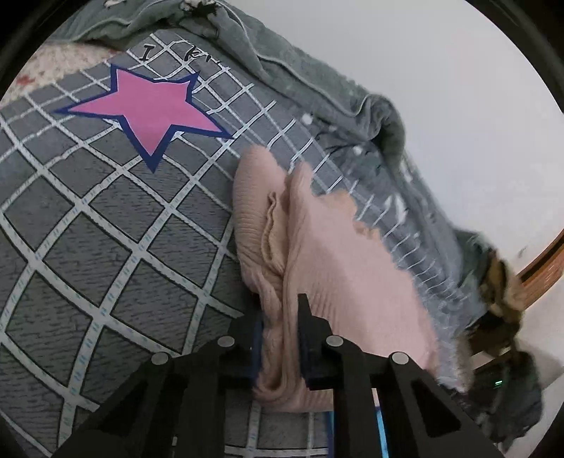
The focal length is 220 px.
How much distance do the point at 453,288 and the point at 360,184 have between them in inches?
17.97

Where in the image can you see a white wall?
(458,88)

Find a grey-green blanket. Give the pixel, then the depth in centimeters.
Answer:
(317, 81), 30.9 centimeters

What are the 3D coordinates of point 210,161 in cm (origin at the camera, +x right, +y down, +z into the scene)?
(-6.0, -7.4, 17.5)

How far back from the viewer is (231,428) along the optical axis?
7.3cm

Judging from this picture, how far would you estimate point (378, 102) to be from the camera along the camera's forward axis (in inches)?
12.88

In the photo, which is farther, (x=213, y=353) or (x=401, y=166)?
(x=401, y=166)

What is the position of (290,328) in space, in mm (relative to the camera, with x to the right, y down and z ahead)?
(5, 39, 97)

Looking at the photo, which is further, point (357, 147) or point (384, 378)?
point (357, 147)

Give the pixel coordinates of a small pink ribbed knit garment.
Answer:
[338,268]

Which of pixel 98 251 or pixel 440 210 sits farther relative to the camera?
pixel 440 210

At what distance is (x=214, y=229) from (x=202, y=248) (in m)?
0.021

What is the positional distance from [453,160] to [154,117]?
3.274ft

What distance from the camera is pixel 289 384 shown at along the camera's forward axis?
0.272ft

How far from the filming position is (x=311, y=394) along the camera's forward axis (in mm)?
84

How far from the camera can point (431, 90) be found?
19.30 inches

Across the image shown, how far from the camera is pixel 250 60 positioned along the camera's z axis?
243 millimetres

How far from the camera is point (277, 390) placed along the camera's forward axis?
0.271 ft

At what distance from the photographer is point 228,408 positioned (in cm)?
7.9

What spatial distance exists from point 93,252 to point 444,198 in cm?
107.5
